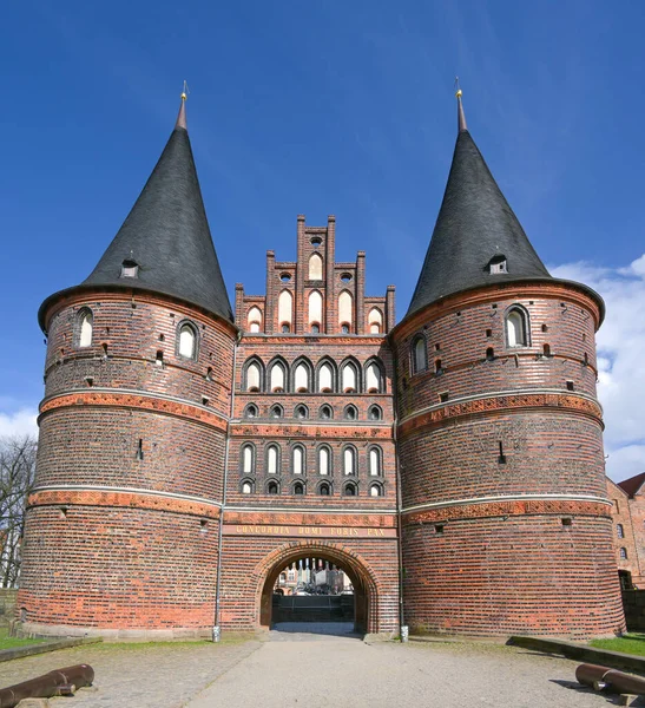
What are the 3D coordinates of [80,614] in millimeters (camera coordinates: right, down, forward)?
(-5754, 6190, 16297)

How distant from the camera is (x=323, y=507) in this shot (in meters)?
20.2

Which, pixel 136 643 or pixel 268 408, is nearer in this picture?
pixel 136 643

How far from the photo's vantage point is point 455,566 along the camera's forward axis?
1742 centimetres

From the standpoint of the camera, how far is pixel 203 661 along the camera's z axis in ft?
44.9

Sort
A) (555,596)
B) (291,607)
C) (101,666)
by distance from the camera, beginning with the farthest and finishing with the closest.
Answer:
(291,607) > (555,596) > (101,666)

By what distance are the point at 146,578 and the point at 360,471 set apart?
689 centimetres

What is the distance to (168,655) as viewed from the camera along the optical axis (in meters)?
14.4

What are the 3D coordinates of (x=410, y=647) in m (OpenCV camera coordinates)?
(2.16, 7.14, 16.69)

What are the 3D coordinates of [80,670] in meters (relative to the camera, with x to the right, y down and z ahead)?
(-3.47, 4.54, 9.82)

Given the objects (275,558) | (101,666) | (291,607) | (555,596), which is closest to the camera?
(101,666)

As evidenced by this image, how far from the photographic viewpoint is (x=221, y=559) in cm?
1928

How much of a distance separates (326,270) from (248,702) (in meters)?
15.4

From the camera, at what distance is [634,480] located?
43.7m

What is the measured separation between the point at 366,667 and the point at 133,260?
12676 mm

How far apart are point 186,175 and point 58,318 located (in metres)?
7.30

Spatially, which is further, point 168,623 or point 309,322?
point 309,322

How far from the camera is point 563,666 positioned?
1277cm

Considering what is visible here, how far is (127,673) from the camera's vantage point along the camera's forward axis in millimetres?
11789

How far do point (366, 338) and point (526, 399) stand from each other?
6.17 m

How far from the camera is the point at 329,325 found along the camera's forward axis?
72.4 feet

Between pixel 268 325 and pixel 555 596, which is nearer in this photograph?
pixel 555 596

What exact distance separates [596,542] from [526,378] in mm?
4326
